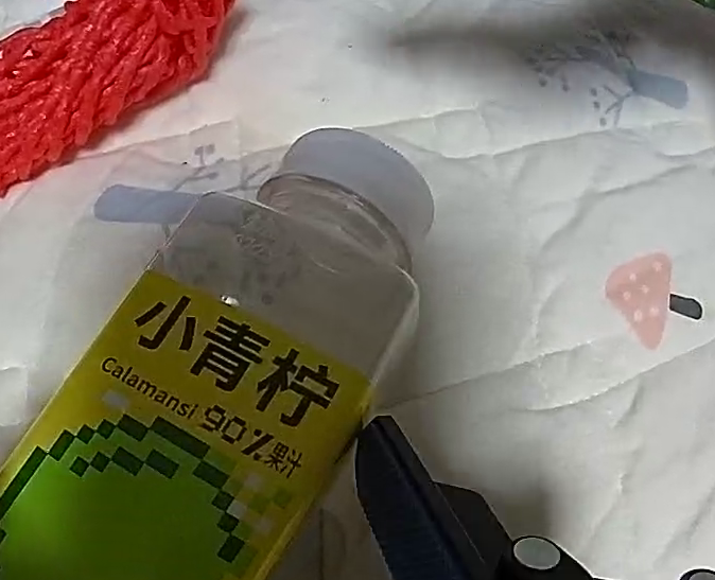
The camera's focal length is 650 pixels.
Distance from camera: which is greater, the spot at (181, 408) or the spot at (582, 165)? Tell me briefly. Farther: the spot at (582, 165)
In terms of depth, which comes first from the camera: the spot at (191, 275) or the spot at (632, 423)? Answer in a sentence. It looks like the spot at (191, 275) is nearer.
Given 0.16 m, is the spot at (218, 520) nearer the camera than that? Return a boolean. True
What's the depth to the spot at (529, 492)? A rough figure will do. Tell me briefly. Roughly 0.15 m.
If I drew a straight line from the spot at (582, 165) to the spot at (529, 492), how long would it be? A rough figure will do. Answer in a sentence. That's roughly 0.10 m.
